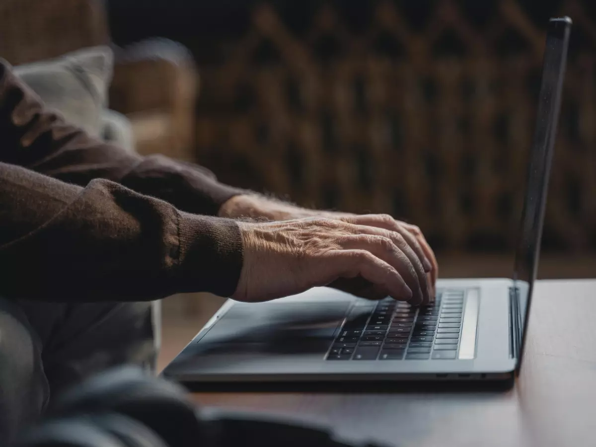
Operator: depth from camera for the laptop at (x=392, y=324)
(Unit: m) Round it. Answer in JSON.
Robot: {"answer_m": 0.84}
Operator: The ribbed sleeve cuff at (x=208, y=254): less than 0.5 m from camera? Answer in JSON.
Robot: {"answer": false}
Operator: Tell me the distance from the viewpoint to the laptop keyboard. (Unit: m) Round it. Answer in JSON.
Robot: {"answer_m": 0.82}
Operator: What is the distance between the camera and the laptop lid back? (Unit: m) Round it. Answer in JSON.
Robot: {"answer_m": 0.80}
Operator: The surface at (x=137, y=248): more than 1.8 m from the lens or not? Answer in JSON.
Robot: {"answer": false}
